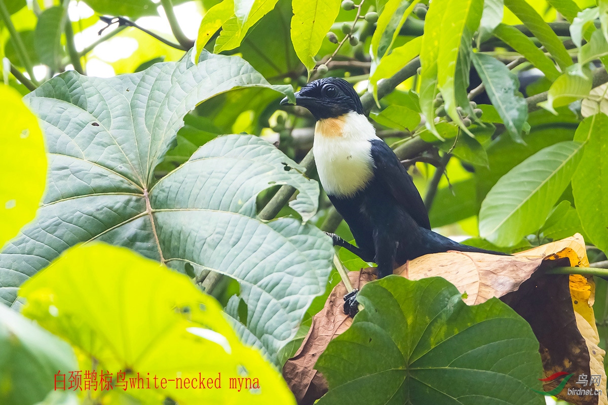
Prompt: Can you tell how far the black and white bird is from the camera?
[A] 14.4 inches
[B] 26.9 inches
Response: B

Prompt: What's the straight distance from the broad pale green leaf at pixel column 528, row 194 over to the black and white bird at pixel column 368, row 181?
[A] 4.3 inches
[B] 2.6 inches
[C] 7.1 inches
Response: C

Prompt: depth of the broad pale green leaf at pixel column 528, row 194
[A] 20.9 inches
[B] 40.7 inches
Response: A

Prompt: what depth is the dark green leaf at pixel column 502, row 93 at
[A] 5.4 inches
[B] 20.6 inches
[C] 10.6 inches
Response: B

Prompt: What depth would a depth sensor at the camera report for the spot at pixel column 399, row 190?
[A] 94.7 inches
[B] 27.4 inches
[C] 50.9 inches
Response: B

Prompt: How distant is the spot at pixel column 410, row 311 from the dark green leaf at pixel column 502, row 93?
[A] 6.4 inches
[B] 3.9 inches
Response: A

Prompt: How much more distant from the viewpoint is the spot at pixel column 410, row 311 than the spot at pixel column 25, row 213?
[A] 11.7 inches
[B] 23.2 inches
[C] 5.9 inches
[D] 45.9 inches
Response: C

